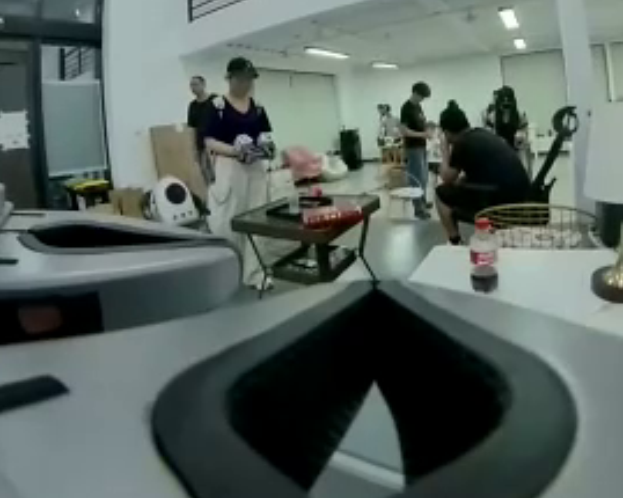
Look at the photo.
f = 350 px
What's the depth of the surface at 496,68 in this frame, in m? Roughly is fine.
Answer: Maybe 5.48 m.
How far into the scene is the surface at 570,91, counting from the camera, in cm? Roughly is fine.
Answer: Depth: 214 cm.
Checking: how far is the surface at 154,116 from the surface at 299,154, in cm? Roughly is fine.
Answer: Looks like 302 cm.
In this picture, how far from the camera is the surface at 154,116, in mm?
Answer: Roughly 4854 mm from the viewpoint.
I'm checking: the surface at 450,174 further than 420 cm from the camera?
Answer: nope
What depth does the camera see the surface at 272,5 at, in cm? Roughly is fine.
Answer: Roughly 358 cm.
